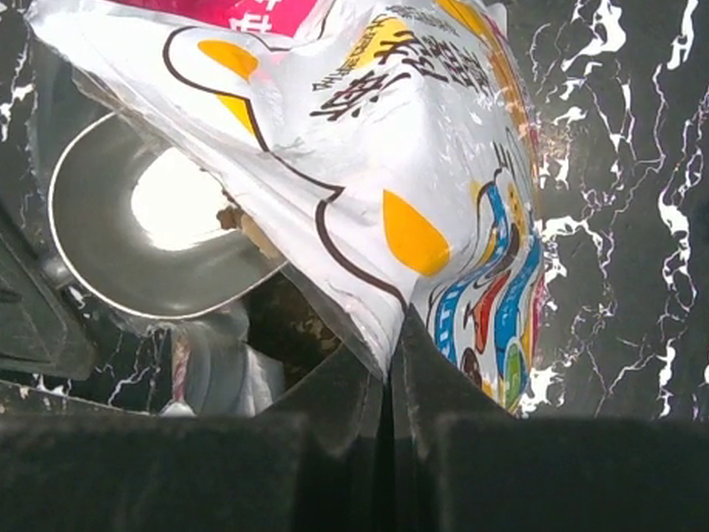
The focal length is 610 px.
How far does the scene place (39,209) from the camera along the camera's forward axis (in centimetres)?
44.7

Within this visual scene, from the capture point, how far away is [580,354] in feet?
1.424

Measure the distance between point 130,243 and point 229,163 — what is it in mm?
128

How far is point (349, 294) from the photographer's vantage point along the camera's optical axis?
123 mm

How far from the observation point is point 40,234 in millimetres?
449

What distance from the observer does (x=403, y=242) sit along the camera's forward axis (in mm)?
139

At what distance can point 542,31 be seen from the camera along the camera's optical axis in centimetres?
40.2

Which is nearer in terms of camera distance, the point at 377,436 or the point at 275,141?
the point at 377,436

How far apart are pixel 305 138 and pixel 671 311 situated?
37.2 cm

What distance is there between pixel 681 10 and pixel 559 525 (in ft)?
1.518

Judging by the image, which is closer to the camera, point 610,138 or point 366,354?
point 366,354

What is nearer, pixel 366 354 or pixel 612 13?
pixel 366 354

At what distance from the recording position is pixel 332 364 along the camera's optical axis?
0.336ft

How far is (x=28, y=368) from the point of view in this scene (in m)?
0.221

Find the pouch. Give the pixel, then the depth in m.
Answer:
(411, 121), 0.154 m

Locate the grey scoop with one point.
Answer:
(156, 221)

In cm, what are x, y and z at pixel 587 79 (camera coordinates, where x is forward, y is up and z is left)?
(40.5, 12.9, -16.2)

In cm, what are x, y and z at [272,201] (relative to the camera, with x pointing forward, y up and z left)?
(13.0, 1.4, 1.7)
